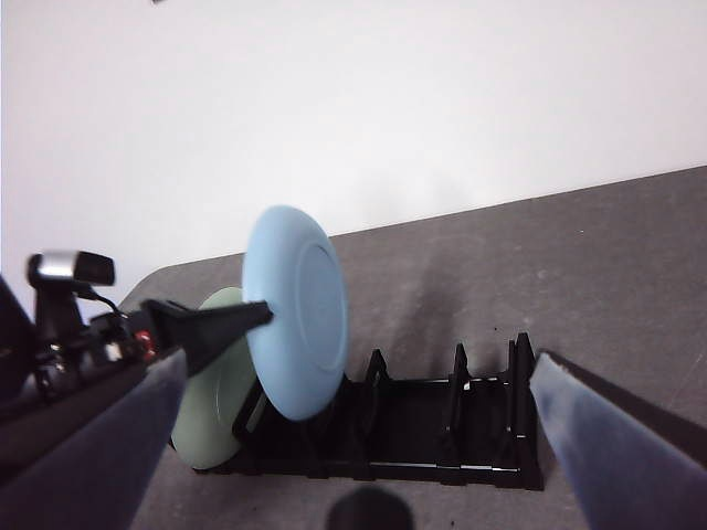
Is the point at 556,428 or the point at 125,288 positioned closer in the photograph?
the point at 556,428

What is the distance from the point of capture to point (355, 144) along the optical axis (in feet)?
2.753

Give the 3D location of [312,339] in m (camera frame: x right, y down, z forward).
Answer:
(-0.044, 0.067, 0.437)

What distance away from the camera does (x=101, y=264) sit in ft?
1.227

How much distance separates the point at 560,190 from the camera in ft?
2.634

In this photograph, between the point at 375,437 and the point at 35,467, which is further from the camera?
the point at 375,437

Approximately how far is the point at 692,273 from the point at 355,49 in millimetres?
538

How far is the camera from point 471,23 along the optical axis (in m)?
0.687

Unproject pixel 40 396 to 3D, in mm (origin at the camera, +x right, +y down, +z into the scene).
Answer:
(-208, 86, 323)

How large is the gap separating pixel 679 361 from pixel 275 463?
0.430m

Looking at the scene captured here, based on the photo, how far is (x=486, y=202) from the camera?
847 millimetres

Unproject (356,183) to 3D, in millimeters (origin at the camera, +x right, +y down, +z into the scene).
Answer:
(-11, -143, 886)

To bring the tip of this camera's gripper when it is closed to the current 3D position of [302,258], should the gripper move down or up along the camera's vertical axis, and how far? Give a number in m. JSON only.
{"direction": "up", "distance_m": 0.030}

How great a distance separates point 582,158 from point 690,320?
0.325 meters

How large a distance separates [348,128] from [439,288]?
1.026 feet

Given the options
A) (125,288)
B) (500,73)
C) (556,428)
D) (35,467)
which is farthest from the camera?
(125,288)

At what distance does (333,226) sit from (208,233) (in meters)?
0.280

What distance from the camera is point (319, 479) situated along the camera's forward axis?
53.4 centimetres

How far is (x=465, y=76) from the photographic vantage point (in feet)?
2.401

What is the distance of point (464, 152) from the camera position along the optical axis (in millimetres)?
802

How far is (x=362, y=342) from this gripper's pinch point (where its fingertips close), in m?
0.557

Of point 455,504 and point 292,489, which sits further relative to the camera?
point 292,489

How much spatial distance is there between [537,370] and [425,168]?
733mm

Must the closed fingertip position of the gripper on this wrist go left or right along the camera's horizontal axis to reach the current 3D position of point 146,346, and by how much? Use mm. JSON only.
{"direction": "left", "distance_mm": 148}

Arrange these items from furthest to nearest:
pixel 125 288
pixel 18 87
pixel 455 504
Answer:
1. pixel 125 288
2. pixel 18 87
3. pixel 455 504

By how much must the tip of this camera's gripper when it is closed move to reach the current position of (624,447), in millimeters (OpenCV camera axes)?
(50, 9, -39)

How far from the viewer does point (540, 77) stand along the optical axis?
2.322 ft
